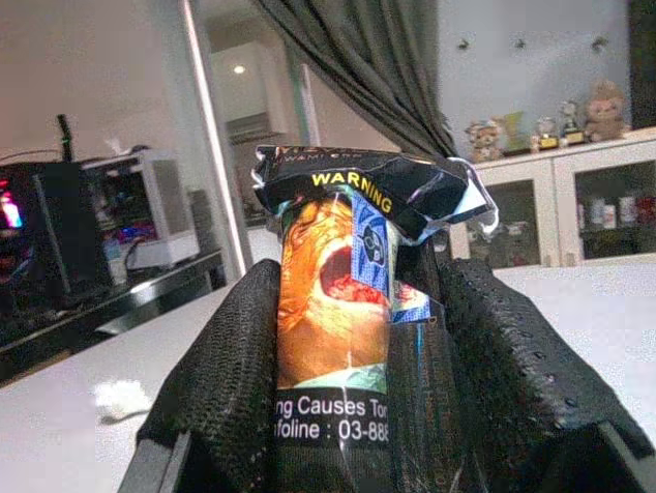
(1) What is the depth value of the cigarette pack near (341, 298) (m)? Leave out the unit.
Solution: 0.078
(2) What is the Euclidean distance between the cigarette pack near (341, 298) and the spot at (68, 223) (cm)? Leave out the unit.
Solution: 108.4
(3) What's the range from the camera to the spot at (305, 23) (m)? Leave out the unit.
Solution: 1.384
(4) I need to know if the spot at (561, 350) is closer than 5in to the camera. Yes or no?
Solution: yes
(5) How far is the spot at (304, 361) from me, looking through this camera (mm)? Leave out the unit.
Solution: 72
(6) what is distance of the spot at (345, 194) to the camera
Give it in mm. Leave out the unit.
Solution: 89
